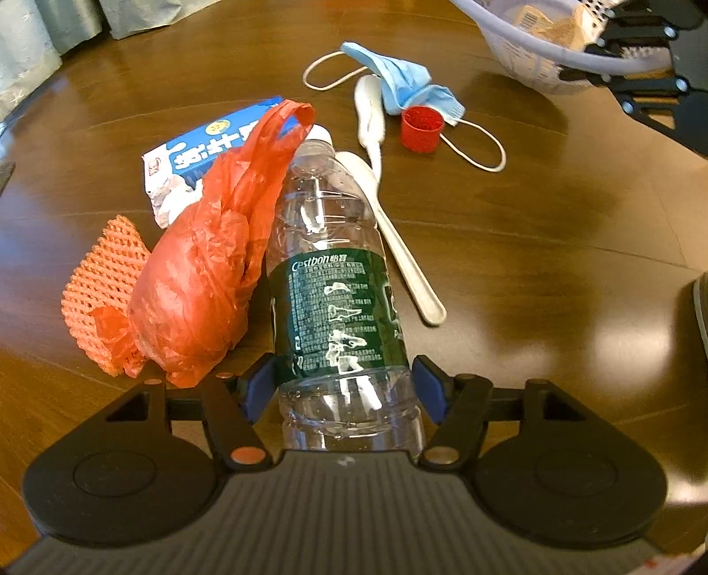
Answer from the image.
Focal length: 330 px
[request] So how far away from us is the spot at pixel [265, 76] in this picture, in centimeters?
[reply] 30.5 centimeters
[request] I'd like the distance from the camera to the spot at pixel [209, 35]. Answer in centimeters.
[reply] 37.4 centimeters
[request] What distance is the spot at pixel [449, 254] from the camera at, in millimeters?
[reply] 213 millimeters
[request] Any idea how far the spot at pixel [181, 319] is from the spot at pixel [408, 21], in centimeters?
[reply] 50.3 centimeters
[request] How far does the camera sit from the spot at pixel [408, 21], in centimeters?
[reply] 37.3 centimeters
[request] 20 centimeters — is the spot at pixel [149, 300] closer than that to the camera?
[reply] yes
